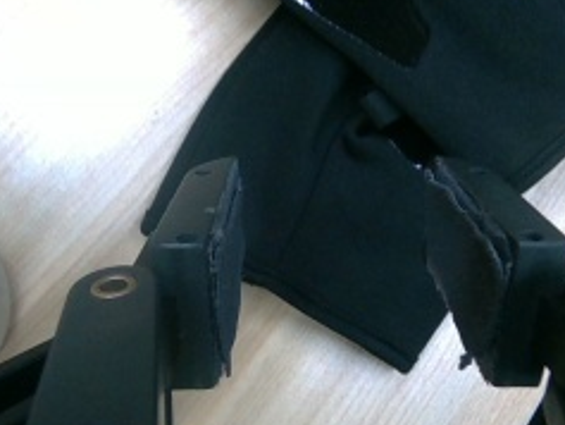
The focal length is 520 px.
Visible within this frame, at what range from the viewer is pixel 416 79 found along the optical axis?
0.531 ft

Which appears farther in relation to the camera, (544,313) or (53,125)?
(53,125)

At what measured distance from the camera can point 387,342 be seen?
6.10 inches

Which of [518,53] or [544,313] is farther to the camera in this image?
[518,53]

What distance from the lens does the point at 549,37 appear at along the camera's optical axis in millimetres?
168

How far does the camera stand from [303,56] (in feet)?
0.55

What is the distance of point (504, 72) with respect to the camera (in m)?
0.17

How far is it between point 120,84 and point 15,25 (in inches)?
1.50

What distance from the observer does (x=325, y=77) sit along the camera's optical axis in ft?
0.54

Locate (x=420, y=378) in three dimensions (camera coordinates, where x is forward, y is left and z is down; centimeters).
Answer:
(16.1, -4.4, 5.2)

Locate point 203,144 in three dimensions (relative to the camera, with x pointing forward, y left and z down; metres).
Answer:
(0.162, 0.024, -0.021)

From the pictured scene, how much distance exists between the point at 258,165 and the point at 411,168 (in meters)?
0.05

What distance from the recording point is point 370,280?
15.5cm

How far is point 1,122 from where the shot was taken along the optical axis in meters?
0.16

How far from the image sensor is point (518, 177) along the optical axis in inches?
6.37

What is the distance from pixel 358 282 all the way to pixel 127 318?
0.316 ft

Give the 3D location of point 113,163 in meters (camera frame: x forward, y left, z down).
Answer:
(0.162, 0.052, -0.015)

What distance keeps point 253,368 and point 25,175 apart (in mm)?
90

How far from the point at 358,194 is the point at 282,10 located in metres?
0.07
